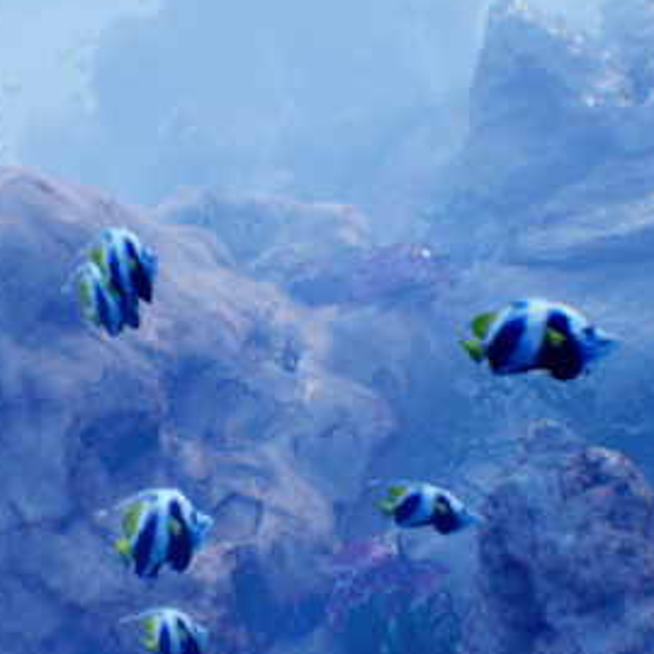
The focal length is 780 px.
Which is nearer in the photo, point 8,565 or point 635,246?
point 8,565

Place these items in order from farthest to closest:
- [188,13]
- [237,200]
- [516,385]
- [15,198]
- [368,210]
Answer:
[188,13] → [368,210] → [237,200] → [516,385] → [15,198]

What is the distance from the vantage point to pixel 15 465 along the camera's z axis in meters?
7.75

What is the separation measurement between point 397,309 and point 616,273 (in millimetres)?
3194

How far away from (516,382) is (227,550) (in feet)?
16.7

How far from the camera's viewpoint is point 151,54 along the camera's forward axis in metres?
29.7

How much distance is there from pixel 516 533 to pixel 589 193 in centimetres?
877

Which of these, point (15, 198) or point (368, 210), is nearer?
point (15, 198)

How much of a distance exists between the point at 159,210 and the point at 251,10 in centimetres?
1640

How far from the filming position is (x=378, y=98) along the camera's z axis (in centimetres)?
2930

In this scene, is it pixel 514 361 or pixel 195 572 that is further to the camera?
pixel 195 572

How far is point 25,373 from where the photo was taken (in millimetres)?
7931

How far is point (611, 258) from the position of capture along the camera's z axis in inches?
474

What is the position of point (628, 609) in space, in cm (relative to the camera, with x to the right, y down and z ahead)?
(224, 215, 587)

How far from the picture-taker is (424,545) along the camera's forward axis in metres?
10.1

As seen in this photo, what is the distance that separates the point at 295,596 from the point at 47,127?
27.8 meters

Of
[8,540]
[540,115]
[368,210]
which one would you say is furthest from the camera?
[368,210]

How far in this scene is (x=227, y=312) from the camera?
11.2 meters

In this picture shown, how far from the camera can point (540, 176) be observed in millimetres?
14802

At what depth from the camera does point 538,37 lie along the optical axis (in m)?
14.7

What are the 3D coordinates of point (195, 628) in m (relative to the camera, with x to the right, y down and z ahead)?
(-0.84, 1.93, 4.71)

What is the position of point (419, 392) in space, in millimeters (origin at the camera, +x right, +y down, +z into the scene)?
(1354, 1070, 11971)

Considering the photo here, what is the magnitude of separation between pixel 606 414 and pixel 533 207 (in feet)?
17.8
